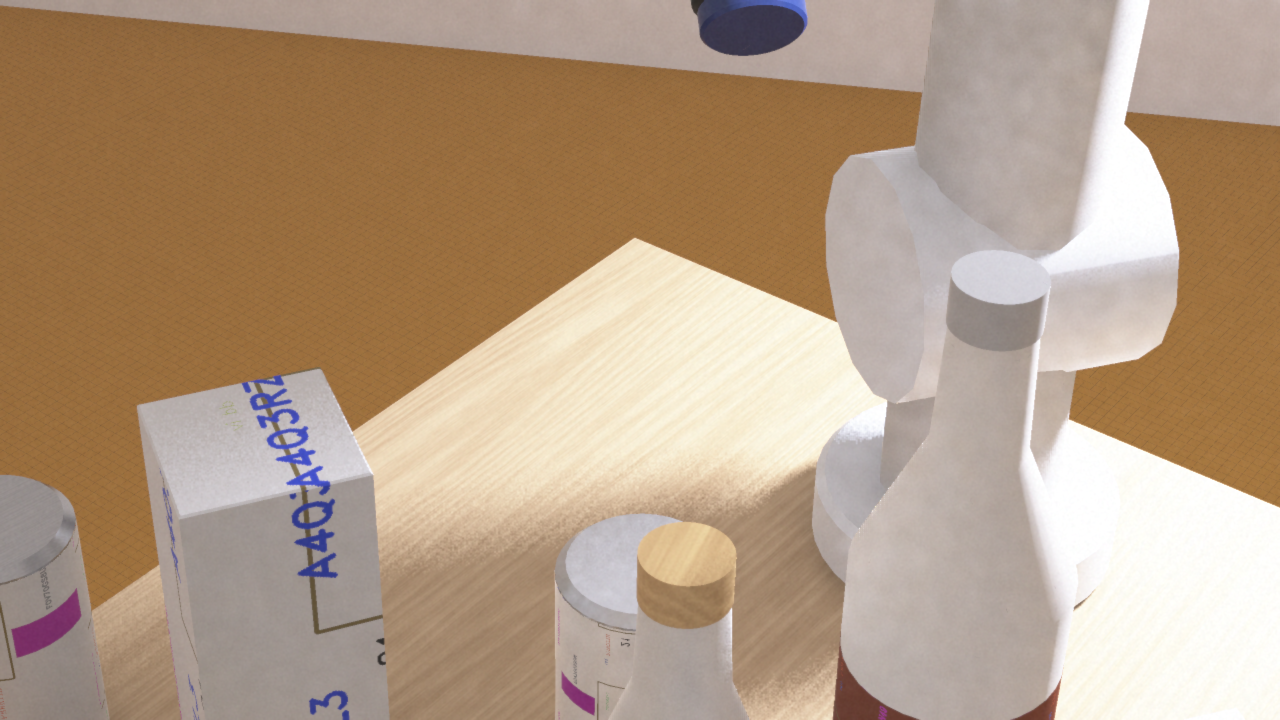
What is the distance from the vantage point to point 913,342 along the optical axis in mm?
904

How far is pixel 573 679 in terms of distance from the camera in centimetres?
83.9

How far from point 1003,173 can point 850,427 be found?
207mm

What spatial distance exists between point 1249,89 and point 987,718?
2.27 meters

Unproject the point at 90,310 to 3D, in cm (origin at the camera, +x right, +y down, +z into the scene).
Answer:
(-61.3, -5.5, 247.1)

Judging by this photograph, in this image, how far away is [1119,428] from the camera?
232.5cm

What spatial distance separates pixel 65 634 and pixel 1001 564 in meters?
0.37

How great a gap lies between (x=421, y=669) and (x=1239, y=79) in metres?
2.12

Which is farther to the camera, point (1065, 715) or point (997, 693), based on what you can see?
point (1065, 715)

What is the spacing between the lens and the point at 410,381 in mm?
2372

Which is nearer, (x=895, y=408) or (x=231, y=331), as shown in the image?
(x=895, y=408)

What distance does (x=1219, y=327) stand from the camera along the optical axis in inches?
97.75

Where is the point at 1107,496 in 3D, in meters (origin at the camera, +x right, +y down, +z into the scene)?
(0.213, 0.062, 1.010)

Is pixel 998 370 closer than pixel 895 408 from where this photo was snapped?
Yes

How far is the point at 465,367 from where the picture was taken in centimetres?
114.3

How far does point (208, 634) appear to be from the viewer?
2.503 feet

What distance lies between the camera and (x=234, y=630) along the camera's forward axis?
766 mm
